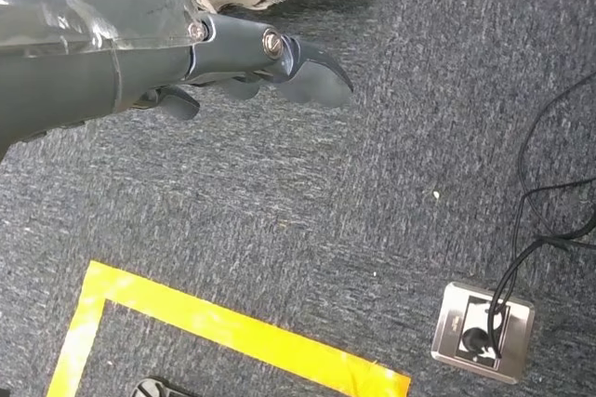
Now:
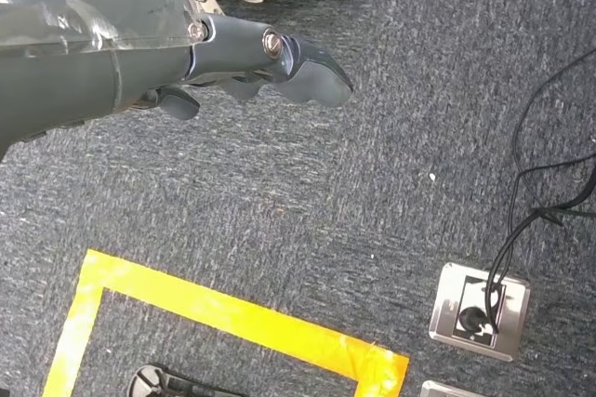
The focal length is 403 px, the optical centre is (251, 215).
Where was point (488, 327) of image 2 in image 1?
[490, 351]
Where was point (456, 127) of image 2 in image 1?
[461, 145]
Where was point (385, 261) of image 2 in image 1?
[387, 279]
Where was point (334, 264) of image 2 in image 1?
[336, 281]
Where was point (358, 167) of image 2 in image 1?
[361, 184]
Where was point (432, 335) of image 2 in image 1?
[435, 355]
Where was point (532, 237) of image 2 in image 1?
[537, 258]
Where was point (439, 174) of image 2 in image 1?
[443, 192]
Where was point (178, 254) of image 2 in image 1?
[180, 267]
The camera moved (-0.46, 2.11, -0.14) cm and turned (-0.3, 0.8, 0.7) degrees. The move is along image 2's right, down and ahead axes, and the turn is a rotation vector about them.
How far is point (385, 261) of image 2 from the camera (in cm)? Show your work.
Match in image 1: (387, 279)
Lens distortion: small
With the camera's turn undone = (387, 279) rotated by (0.3, -0.8, -0.7) degrees = (381, 275)
Disparity in y = 275 − 261 = 14 px
Pixels from centre = 275 − 215 = 60 px
Depth = (focal length × move down − pixels from centre × move ahead) / disparity = (403 × 2.11 − 60 × (-0.14)) / 14 = (850.33 − (-8.4)) / 14 = 858.73 / 14 = 61.3 cm
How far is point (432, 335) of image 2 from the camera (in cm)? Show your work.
Match in image 1: (435, 355)
Lens distortion: small
With the camera's turn undone = (435, 355) rotated by (0.3, -0.8, -0.7) degrees = (430, 350)
Disparity in y = 350 − 335 = 15 px
Pixels from centre = 350 − 215 = 135 px
Depth = (focal length × move down − pixels from centre × move ahead) / disparity = (403 × 2.11 − 135 × (-0.14)) / 15 = (850.33 − (-18.9)) / 15 = 869.23 / 15 = 57.9 cm
